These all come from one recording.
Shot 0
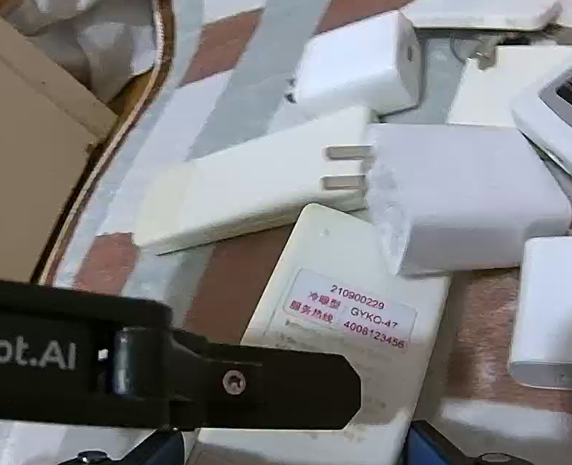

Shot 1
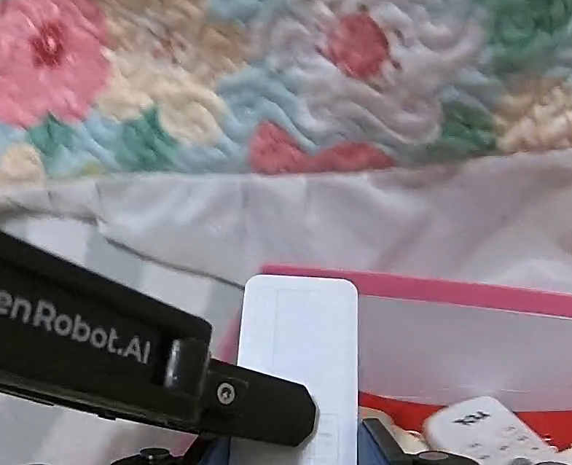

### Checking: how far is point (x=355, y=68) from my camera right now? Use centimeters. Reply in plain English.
Around 30.8 cm.

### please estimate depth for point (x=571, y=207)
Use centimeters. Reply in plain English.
It's about 32.7 cm away.

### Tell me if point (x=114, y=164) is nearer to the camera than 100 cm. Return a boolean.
true

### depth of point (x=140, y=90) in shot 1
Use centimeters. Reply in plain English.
Approximately 41.7 cm.

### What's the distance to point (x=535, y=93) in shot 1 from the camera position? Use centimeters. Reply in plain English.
Roughly 29.0 cm.

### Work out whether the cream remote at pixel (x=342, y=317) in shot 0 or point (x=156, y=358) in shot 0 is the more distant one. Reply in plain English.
The cream remote at pixel (x=342, y=317) in shot 0 is the more distant one.

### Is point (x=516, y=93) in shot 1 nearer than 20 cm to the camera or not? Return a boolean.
false

